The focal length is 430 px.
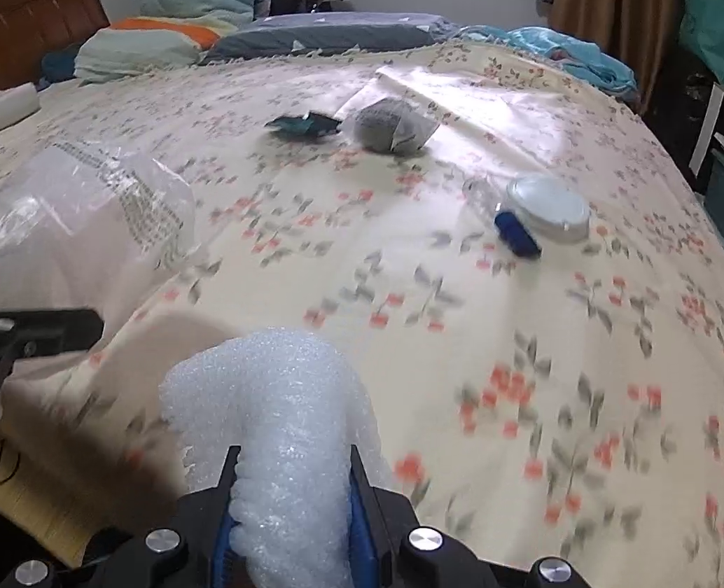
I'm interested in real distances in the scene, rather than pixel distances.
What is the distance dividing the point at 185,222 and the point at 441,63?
826 millimetres

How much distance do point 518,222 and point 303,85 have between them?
565 millimetres

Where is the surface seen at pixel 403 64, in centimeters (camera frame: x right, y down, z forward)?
(11.0, -50.6, 85.6)

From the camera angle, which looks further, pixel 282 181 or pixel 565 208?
pixel 282 181

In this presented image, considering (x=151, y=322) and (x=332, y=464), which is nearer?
(x=332, y=464)

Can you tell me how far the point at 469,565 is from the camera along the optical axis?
2.56 inches

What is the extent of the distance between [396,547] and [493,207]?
0.354 m

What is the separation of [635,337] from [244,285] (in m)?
0.287

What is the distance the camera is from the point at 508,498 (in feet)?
0.612

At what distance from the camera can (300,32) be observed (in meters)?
0.965

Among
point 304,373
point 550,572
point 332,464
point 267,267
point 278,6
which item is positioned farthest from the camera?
point 278,6

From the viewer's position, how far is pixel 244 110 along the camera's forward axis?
627mm

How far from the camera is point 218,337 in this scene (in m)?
0.258

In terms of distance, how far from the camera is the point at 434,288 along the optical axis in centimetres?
29.6

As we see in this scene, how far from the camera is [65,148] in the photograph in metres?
0.157

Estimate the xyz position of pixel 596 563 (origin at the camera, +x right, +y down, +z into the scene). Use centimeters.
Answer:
(12.4, 12.3, 15.9)

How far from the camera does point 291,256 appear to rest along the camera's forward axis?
0.321m

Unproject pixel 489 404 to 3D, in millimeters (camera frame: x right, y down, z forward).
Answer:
(72, 58, 226)

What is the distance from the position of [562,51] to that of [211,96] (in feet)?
2.645

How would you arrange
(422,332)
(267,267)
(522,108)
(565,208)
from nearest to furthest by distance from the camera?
(422,332) < (267,267) < (565,208) < (522,108)

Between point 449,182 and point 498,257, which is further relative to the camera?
point 449,182

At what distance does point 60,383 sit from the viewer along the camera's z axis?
0.227m

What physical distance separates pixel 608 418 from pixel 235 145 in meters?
0.488
